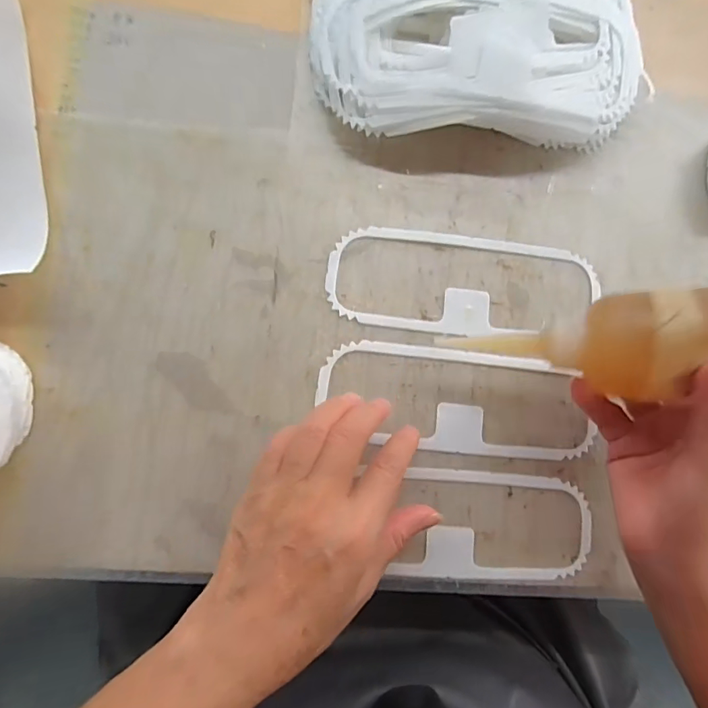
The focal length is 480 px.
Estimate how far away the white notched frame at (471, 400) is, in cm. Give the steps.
Edge pixels: (316, 386), (594, 427)
Real size ≈ 19.1 cm
Size in the image = sqrt((594 - 316)^2 + (427 - 386)^2) = 281 px
Depth = focal length * real size / size in the image = 480 * 19.1 / 281 = 32.6 cm
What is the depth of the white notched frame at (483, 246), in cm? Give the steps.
Edge pixels: (326, 267), (598, 298)
Real size ≈ 19.0 cm
Size in the image = sqrt((598 - 326)^2 + (298 - 267)^2) = 274 px
Depth = focal length * real size / size in the image = 480 * 19.0 / 274 = 33.3 cm
